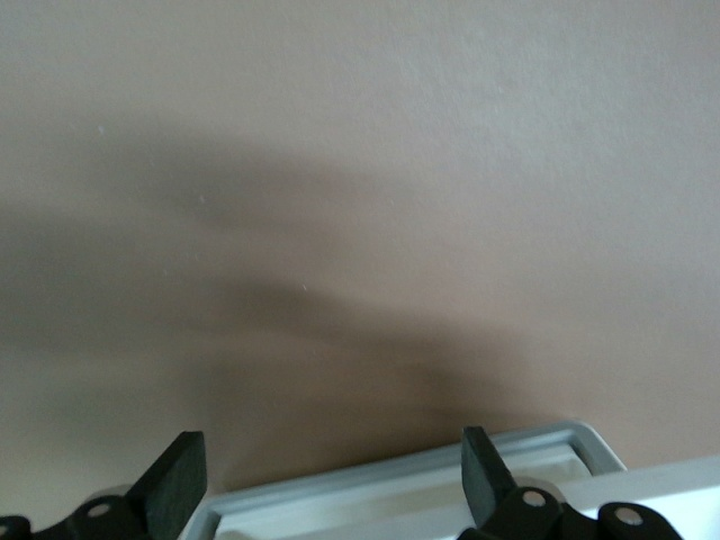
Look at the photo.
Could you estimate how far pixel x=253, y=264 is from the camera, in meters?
0.263
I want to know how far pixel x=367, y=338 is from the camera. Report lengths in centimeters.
27.9
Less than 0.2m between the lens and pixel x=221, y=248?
No
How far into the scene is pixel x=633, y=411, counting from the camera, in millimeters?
295
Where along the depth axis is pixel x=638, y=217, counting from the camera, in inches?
9.9
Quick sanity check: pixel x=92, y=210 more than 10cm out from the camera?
Yes
